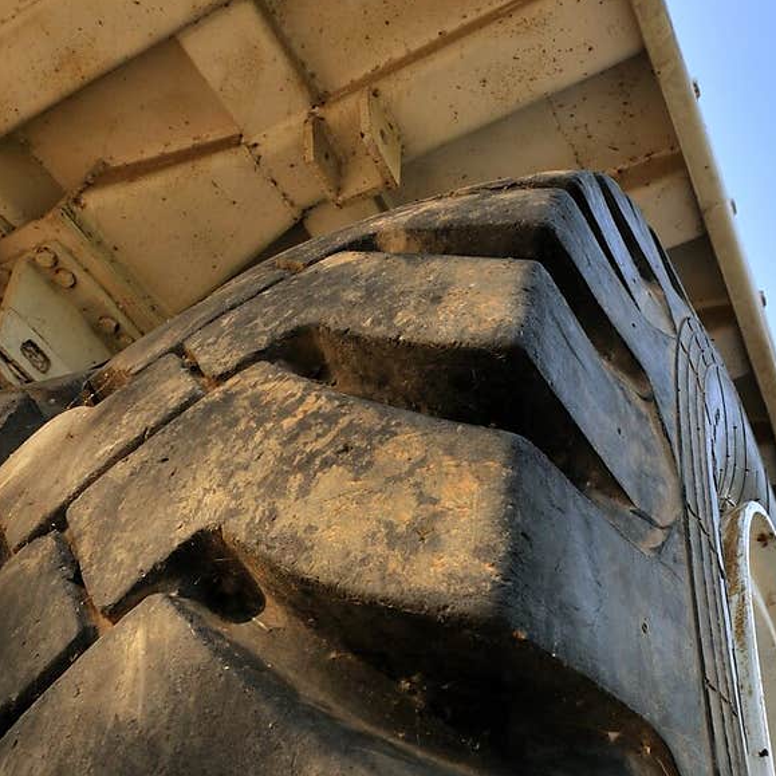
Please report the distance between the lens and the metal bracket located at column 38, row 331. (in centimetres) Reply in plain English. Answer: The depth of the metal bracket located at column 38, row 331 is 174 cm.
